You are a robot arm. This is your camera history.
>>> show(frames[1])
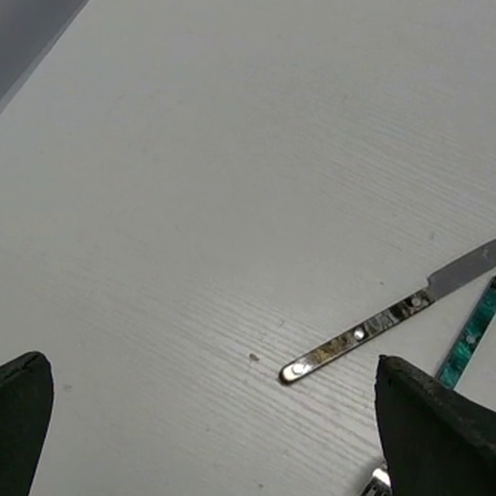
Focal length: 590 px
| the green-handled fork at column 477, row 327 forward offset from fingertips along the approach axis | 14.7 cm |
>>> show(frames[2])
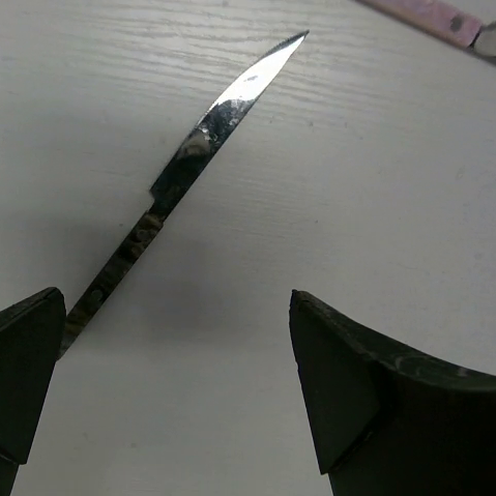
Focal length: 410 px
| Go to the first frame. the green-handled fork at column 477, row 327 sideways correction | right 16.5 cm |
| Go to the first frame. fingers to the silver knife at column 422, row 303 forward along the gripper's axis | 16.2 cm |
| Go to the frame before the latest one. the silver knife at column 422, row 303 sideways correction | right 13.0 cm |
